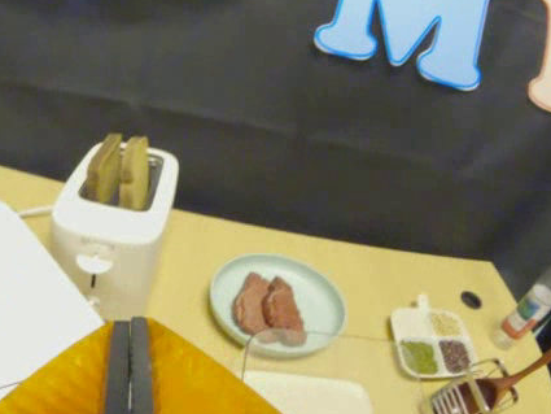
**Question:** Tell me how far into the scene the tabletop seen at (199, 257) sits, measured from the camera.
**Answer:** 71.6 centimetres.

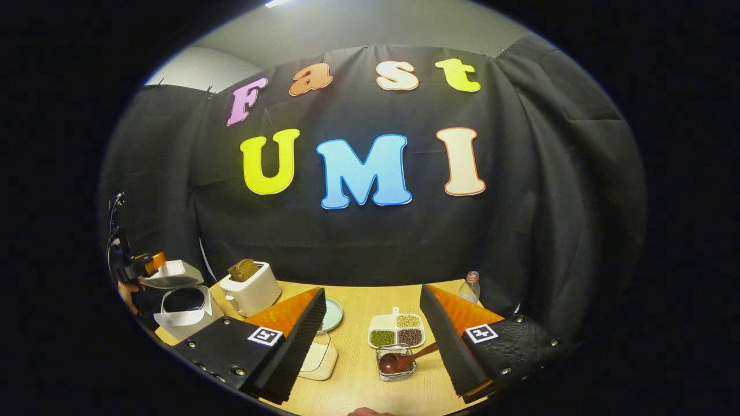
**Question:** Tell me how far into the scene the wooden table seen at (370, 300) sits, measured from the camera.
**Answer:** 58.0 centimetres.

